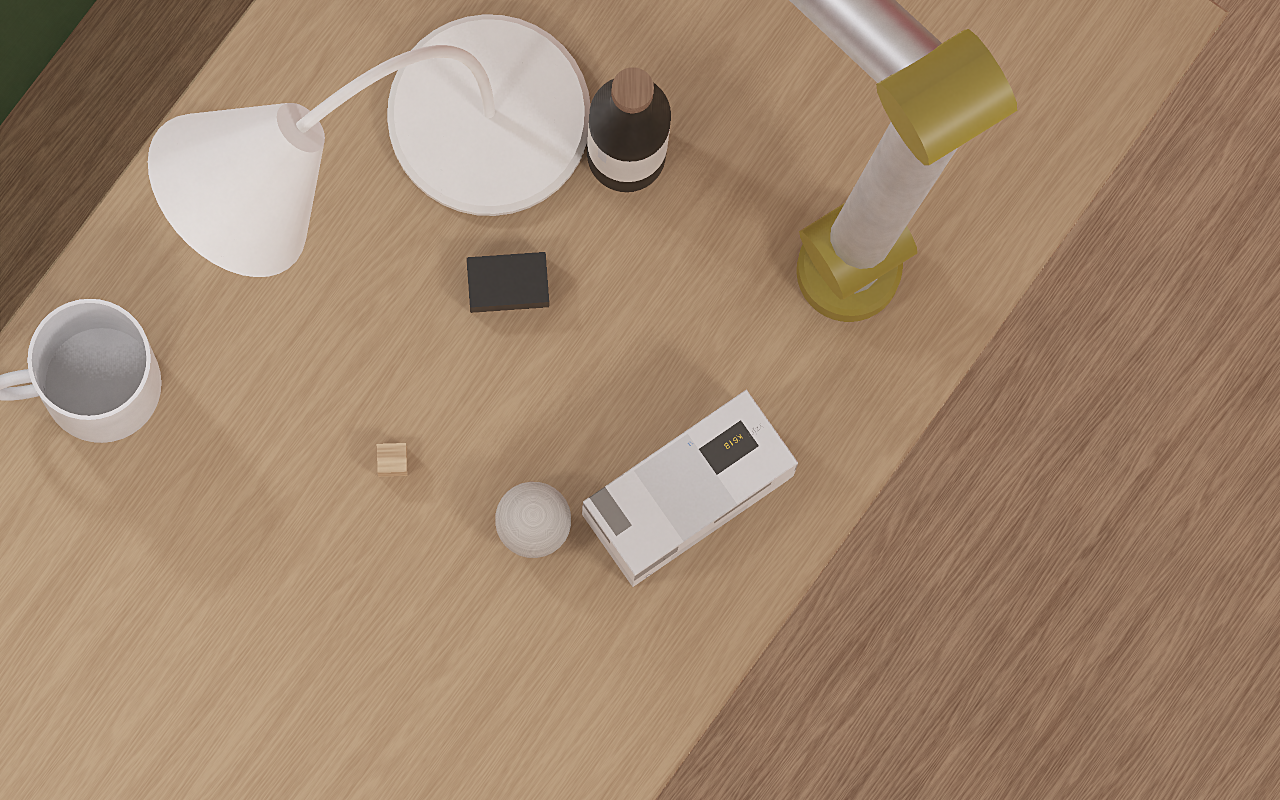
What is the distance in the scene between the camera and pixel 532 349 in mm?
3853

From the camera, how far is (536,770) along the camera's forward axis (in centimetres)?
380.4

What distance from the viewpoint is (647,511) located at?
3761 millimetres

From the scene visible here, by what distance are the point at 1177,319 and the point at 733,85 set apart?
3.113 feet

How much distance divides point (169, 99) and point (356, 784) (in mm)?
1112

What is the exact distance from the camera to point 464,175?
3854 millimetres

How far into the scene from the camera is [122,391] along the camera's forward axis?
383.7 cm

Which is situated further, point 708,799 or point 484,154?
point 708,799

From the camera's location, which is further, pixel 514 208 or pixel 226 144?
pixel 514 208

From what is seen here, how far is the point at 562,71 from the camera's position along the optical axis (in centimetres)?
386.8

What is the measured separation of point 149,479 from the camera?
150.83 inches

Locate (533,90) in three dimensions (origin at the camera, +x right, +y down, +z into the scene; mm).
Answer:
(-80, -234, 3866)

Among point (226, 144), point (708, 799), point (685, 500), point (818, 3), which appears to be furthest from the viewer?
point (708, 799)

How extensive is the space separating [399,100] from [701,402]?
32.2 centimetres

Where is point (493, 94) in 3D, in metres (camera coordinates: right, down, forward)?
(-0.111, -0.231, 3.864)

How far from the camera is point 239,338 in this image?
384.9 centimetres

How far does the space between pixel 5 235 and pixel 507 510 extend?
3.510 feet
